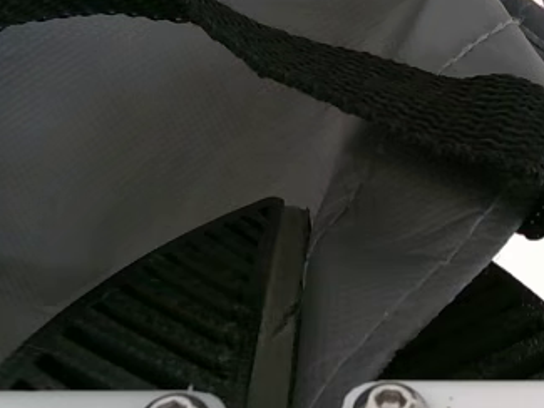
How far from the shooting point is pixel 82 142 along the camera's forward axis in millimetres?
269

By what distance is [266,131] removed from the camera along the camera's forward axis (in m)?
0.304

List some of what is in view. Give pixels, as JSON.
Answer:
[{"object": "black woven handle", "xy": [333, 82]}]

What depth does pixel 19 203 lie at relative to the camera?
259mm

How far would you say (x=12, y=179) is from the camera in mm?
260

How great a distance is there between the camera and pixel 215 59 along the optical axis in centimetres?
29.9

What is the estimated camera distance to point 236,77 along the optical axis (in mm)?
301

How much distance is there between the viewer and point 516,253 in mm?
423

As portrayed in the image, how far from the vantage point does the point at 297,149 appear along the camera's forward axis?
1.001 ft
